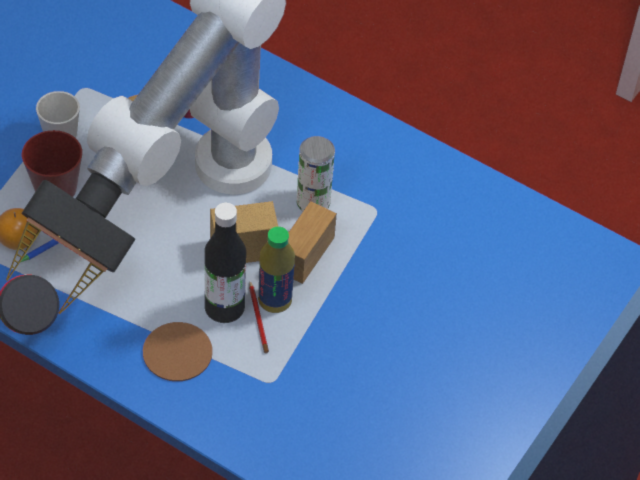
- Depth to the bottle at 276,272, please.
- Around 2.62 m
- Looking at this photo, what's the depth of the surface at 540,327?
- Around 2.71 m
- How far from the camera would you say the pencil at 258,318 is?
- Around 2.69 m
